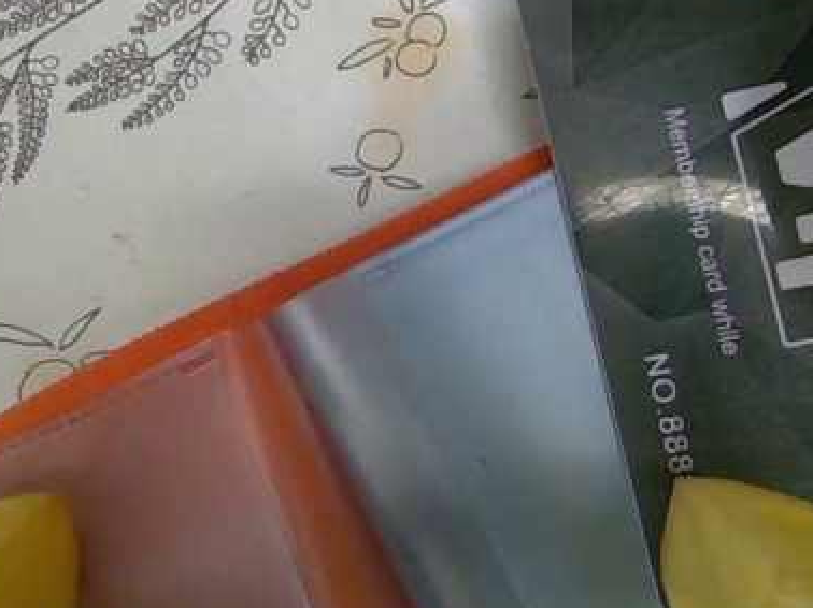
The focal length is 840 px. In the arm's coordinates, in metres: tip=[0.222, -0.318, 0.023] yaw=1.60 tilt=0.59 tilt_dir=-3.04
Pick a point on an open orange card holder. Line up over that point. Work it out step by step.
Open orange card holder: pixel (371, 458)
Going straight down, the gripper lands at: (372, 528)
Offset right in the image ≈ 0.000 m
Offset up in the image ≈ 0.008 m
Image right, in the arm's axes = (cos(yaw), sin(yaw)) = (cos(1.60), sin(1.60)) = (-0.029, 1.000)
Image up, in the arm's axes = (-sin(yaw), cos(yaw)) = (-1.000, -0.029)
Move = offset right × image right + offset up × image up = 0.000 × (-0.029, 1.000) + 0.008 × (-1.000, -0.029) = (-0.008, 0.000) m
New position = tip + move = (0.222, -0.318) + (-0.008, 0.000) = (0.214, -0.318) m
Distance to move = √((-0.008)² + 0.000²) = 0.008 m
Lined up before moving (within 0.02 m)? 0.008 < 0.02, so yes
